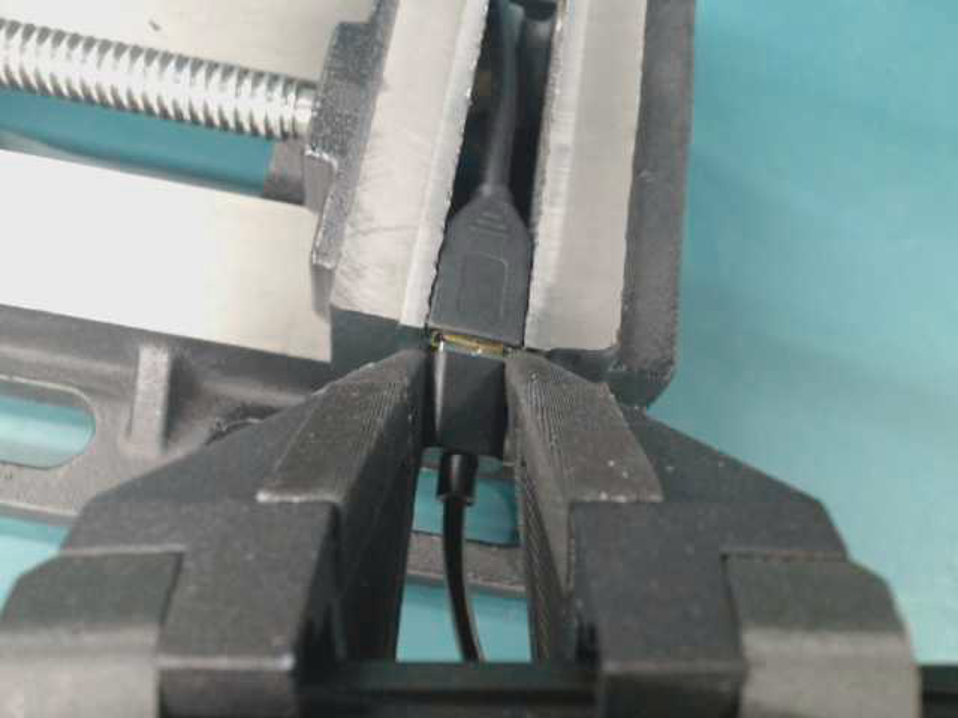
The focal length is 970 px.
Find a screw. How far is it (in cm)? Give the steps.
Position in the image: (45, 60)
Edges: (147, 112), (159, 51)
Size in pixels = √((159 - 147)² + (112 - 51)²) = 62 px
True size ≈ 1.3 cm
Depth = focal length × true size / size in pixels = 970 × 1.3 / 62 = 20.3 cm
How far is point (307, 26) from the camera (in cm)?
22.1
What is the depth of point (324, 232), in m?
0.183
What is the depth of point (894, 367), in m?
0.252
